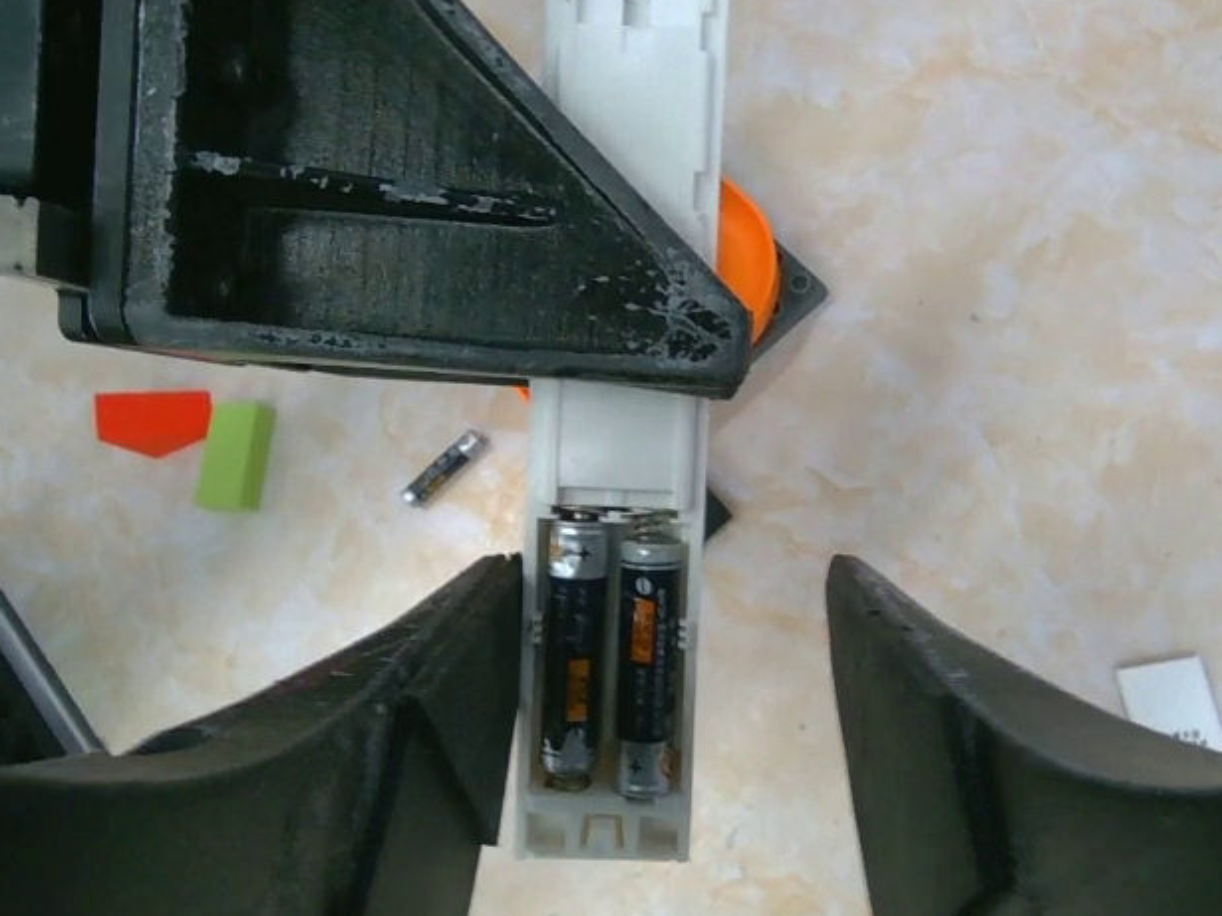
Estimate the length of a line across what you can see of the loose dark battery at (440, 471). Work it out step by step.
Real size ≈ 4.4 cm
Edges: (408, 501), (482, 434)
Size in pixels = √((482 - 408)² + (501 - 434)²) = 100 px
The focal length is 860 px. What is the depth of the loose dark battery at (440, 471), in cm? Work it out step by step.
Depth = focal length × real size / size in pixels = 860 × 4.4 / 100 = 37.8 cm
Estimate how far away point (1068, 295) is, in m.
0.351
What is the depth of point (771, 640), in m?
0.338
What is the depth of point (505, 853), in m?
0.337
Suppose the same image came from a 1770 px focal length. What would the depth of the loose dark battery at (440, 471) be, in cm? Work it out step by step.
Depth = focal length × real size / size in pixels = 1770 × 4.4 / 100 = 77.9 cm
